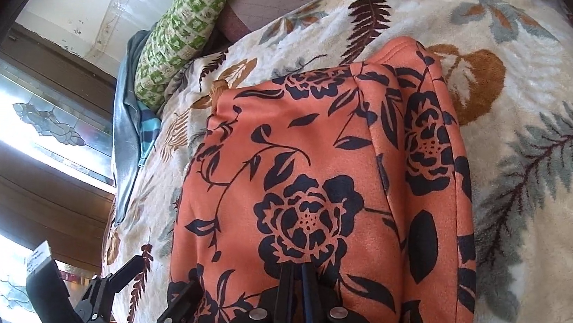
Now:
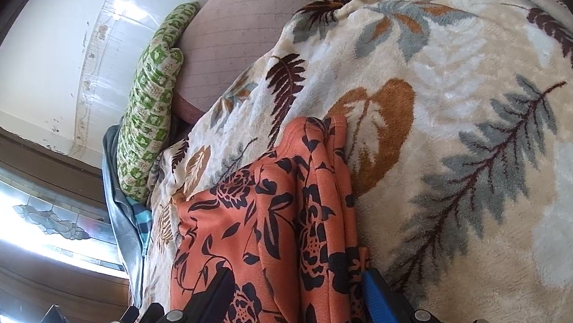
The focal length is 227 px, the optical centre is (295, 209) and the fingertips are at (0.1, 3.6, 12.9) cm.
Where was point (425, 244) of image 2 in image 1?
[522, 183]
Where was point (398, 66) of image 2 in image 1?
[490, 43]
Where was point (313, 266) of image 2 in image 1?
[430, 168]
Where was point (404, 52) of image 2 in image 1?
[495, 36]
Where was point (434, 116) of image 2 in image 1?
[521, 91]
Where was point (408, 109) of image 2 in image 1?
[499, 77]
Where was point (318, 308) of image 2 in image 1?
[439, 214]
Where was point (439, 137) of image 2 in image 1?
[524, 108]
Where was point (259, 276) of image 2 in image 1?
[368, 163]
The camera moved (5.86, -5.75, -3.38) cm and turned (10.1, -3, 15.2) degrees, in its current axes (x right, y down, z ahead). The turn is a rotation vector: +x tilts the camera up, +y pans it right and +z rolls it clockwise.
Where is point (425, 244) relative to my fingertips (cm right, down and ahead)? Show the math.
In image 1: (522, 183)
Lens distortion: too large to triangulate
Estimated depth ≈ 11.7 cm
Right of the camera ≈ 7.7 cm
Down from the camera ≈ 2.1 cm
Offset = (right, down, depth) - fingertips = (7.7, 2.1, 11.7) - (0.1, 3.6, 12.9) = (7.6, -1.5, -1.2) cm
Is that point where the fingertips would close? no
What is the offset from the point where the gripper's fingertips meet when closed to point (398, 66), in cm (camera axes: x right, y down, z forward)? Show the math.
In image 1: (490, 43)
Lens distortion: too large to triangulate
Estimated depth ≈ 17.3 cm
Right of the camera ≈ 10.1 cm
Down from the camera ≈ -13.9 cm
Offset = (right, down, depth) - fingertips = (10.1, -13.9, 17.3) - (0.1, 3.6, 12.9) = (10.0, -17.5, 4.4) cm
Is that point where the fingertips would close? no
